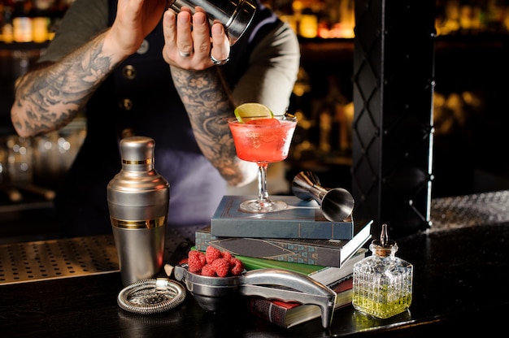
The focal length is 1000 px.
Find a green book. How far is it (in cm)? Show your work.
Pixel: (308, 269)
Endpoints: (235, 256), (363, 257)
Apparent size = √((363 − 235)² + (257 − 256)²) = 128 px
True size ≈ 17.8 cm
Distance from the camera = focal length × true size ÷ apparent size = 1000 × 17.8 ÷ 128 = 139.1 cm
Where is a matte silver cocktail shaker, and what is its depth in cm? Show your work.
Pixel: (138, 210)
Endpoints: (137, 136), (138, 279)
Apparent size = √((138 − 137)² + (279 − 136)²) = 143 px
True size ≈ 20.5 cm
Distance from the camera = focal length × true size ÷ apparent size = 1000 × 20.5 ÷ 143 = 143.4 cm
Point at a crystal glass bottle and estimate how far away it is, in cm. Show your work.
Pixel: (382, 280)
Endpoints: (380, 318), (385, 224)
Apparent size = √((385 − 380)² + (318 − 224)²) = 94 px
True size ≈ 12.8 cm
Distance from the camera = focal length × true size ÷ apparent size = 1000 × 12.8 ÷ 94 = 136.2 cm
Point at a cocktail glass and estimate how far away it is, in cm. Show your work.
Pixel: (263, 153)
Endpoints: (261, 212), (263, 118)
Apparent size = √((263 − 261)² + (212 − 118)²) = 94 px
True size ≈ 14.2 cm
Distance from the camera = focal length × true size ÷ apparent size = 1000 × 14.2 ÷ 94 = 151.1 cm
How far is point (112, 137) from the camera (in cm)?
202.2
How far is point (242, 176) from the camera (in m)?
1.986
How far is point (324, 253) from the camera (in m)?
1.375
